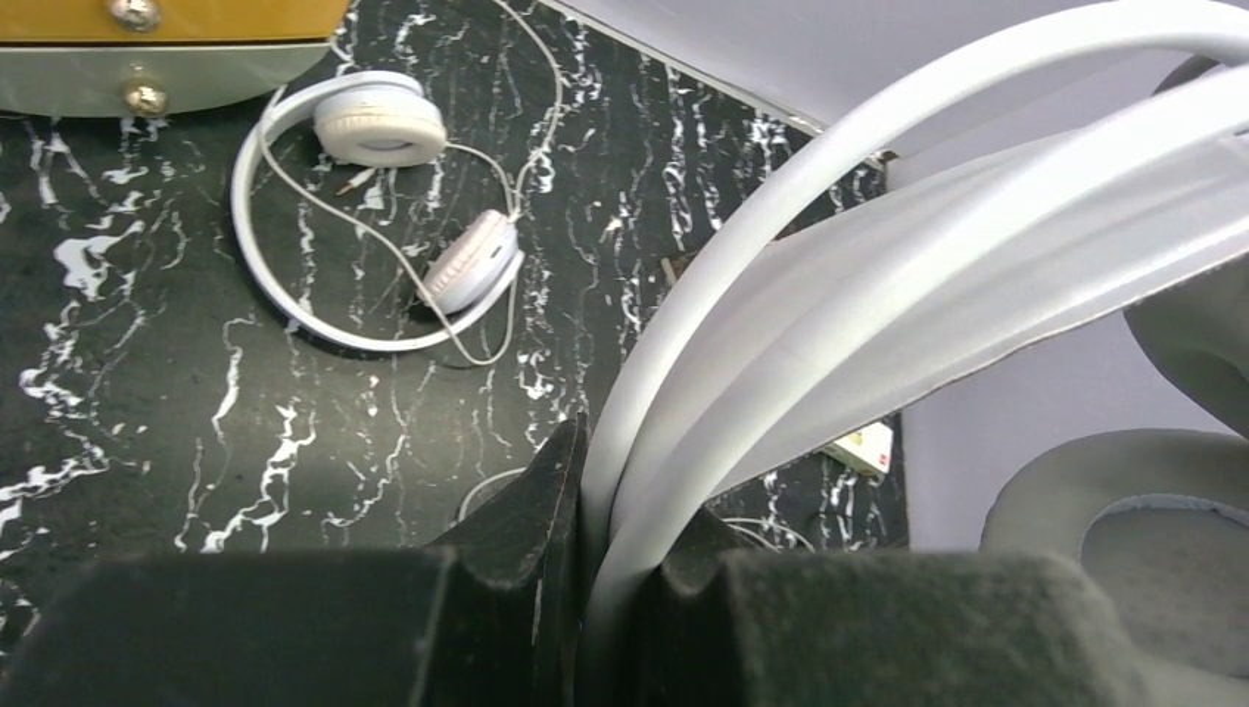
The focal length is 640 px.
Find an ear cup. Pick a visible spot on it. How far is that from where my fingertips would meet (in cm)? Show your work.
Where the fingertips would meet: at (602, 435), depth: about 14.9 cm
Ear cup: at (379, 125), depth: about 43.6 cm
Forward = object depth - fingertip depth = 43.6 - 14.9 = 28.7 cm
Right of the fingertips: about -15.9 cm
Down from the fingertips: about -17.9 cm
Total distance = sqrt(forward^2 + right^2 + down^2) = sqrt(28.7^2 + (-15.9)^2 + (-17.9)^2) = 37.4 cm
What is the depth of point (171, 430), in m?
0.399
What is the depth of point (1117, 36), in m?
0.079
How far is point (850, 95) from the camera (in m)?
0.801
